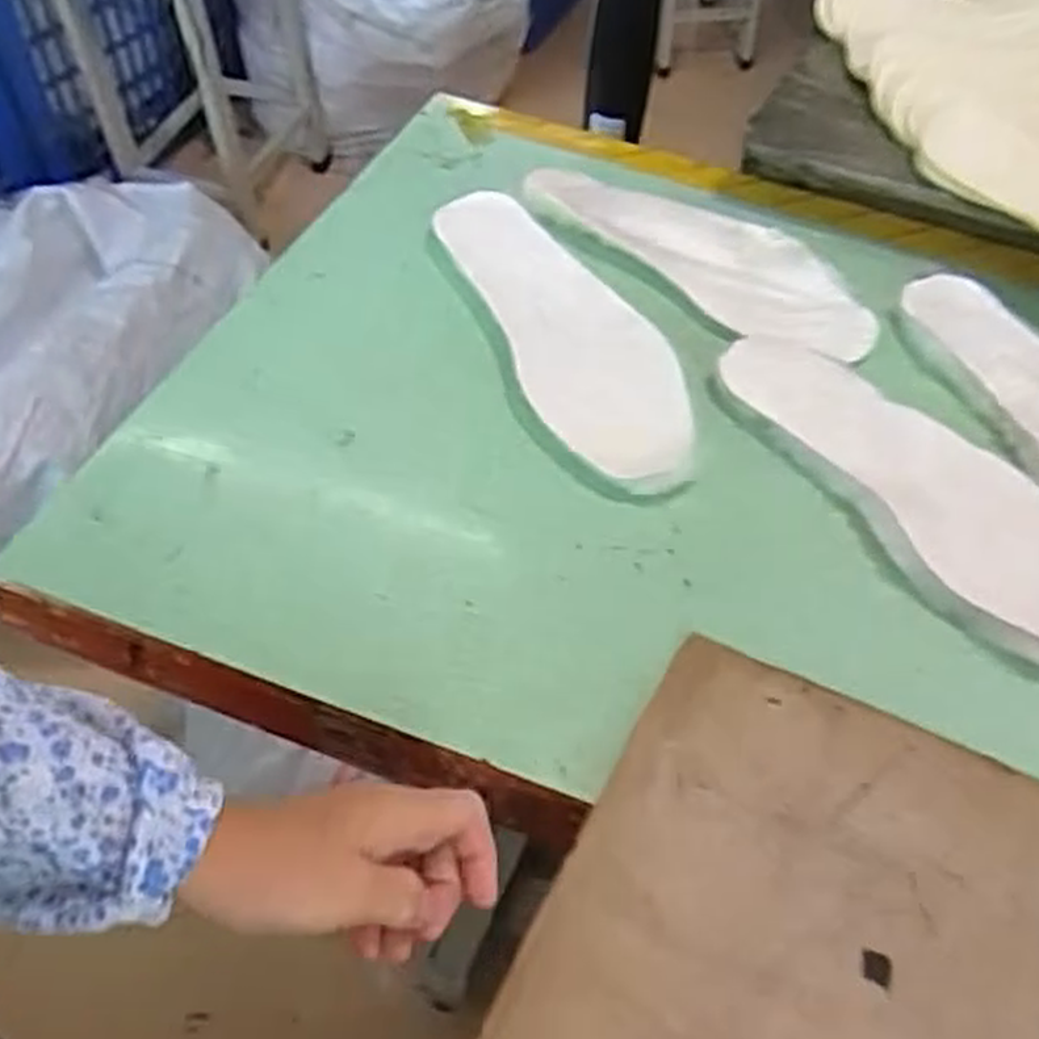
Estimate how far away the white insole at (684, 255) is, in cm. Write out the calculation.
Endpoints: (534, 210), (870, 311)
Real size ~ 25.4 cm
Size in pixels = sqrt((870 - 534)**2 + (311 - 210)**2) = 351 px
Focal length ~ 1040 px
Distance from the camera = focal length * real size / size in pixels = 1040 * 25.4 / 351 = 75.3 cm
